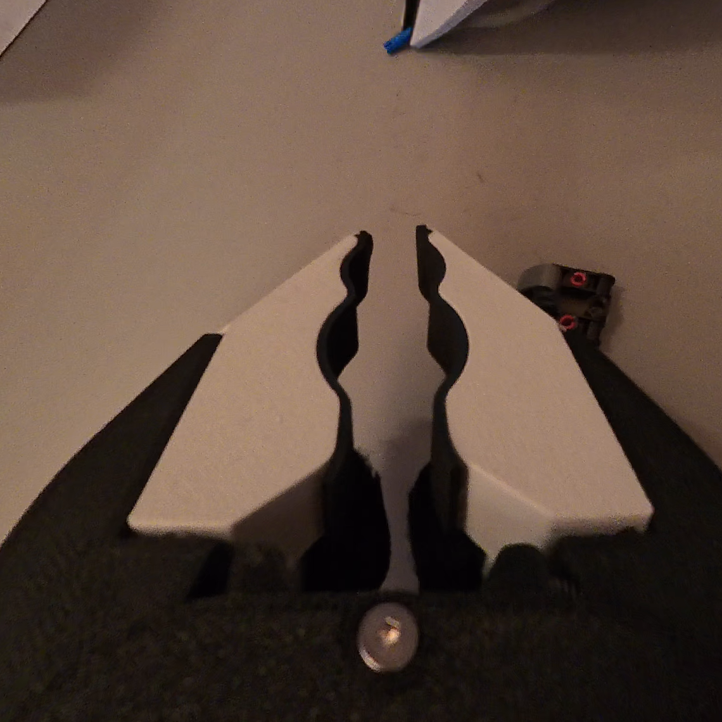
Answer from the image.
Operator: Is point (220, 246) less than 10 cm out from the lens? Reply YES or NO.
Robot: NO
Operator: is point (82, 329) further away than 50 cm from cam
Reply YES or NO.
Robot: NO
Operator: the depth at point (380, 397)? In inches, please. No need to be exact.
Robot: Depth: 7 in.
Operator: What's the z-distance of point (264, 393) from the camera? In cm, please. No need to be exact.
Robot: It's 9 cm away.
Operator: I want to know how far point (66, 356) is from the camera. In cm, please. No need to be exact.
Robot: About 22 cm from the camera.
